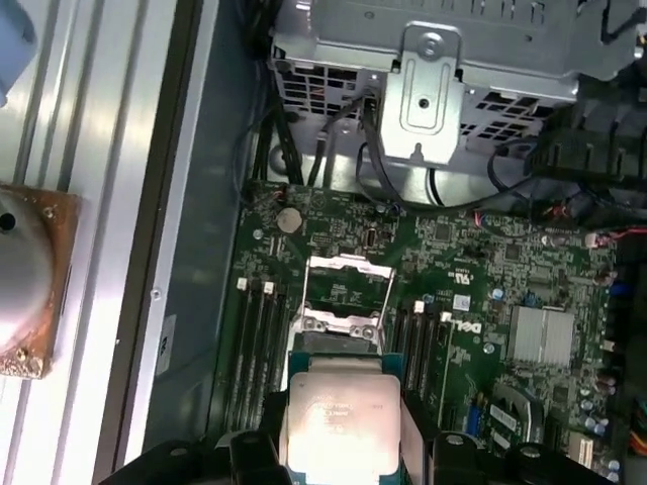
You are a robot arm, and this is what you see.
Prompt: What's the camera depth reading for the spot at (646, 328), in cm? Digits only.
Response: 29.2

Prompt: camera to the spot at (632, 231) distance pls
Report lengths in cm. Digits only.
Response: 29.4

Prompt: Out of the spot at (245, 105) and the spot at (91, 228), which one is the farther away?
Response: spot at (91, 228)

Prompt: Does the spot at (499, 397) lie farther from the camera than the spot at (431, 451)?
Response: Yep.

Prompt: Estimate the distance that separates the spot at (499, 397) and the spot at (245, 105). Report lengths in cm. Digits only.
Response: 28.0

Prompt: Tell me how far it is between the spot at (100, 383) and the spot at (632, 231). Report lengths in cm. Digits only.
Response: 43.9

